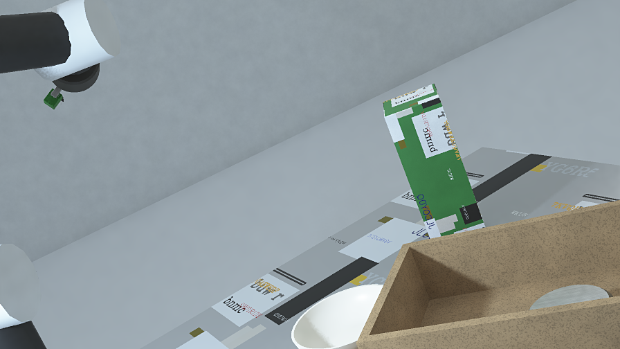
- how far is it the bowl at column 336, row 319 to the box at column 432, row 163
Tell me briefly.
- The distance is about 22.3 centimeters.
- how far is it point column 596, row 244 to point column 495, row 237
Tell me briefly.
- The distance is about 10.7 centimeters.
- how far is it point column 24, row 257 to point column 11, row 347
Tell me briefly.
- The distance is about 10.8 centimeters.
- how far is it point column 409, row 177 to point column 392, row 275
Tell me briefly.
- The distance is about 17.0 centimeters.
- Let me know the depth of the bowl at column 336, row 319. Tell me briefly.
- Approximately 105.6 centimeters.
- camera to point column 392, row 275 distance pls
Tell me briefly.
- Around 95.7 centimeters.
